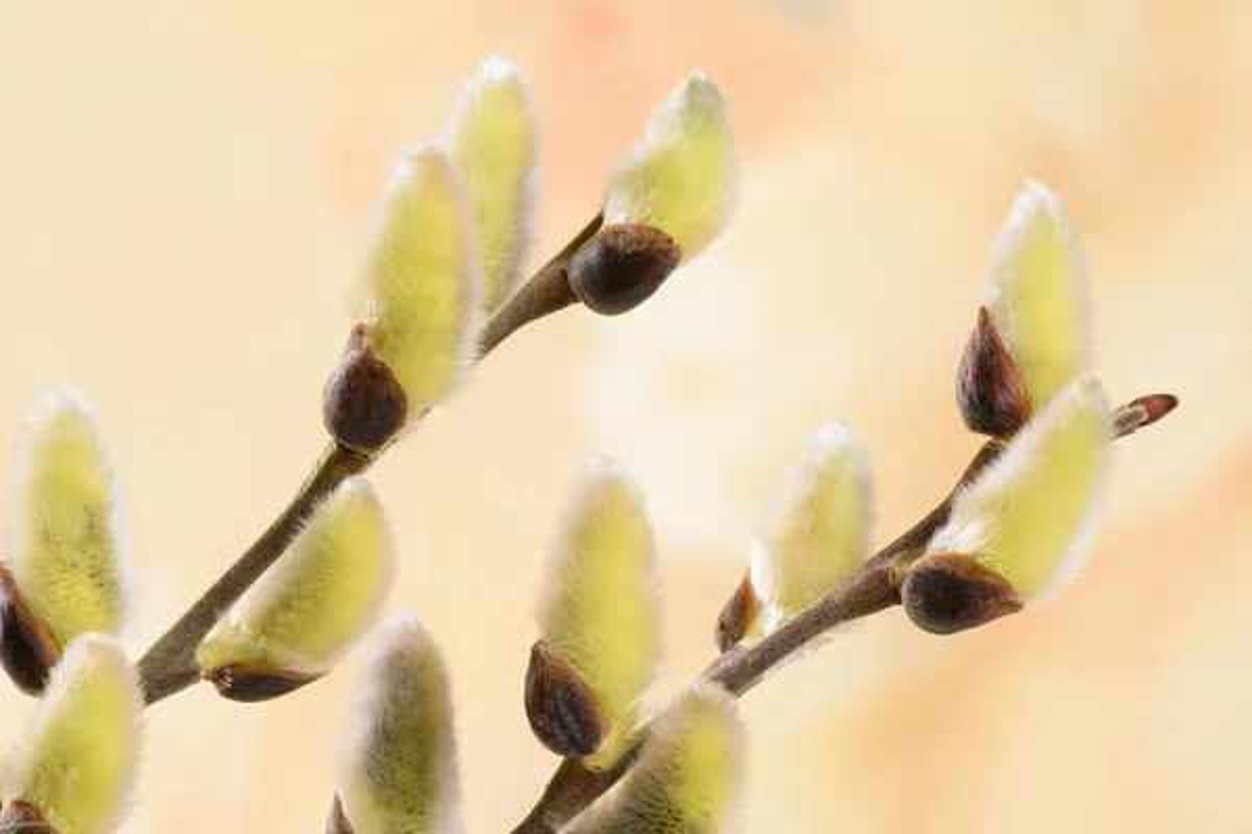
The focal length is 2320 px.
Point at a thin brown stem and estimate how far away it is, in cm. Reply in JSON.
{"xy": [322, 482], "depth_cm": 17.7}
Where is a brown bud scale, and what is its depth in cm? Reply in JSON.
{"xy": [364, 399], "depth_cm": 16.6}
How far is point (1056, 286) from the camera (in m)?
0.175
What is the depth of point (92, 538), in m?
0.178
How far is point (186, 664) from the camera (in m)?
0.181
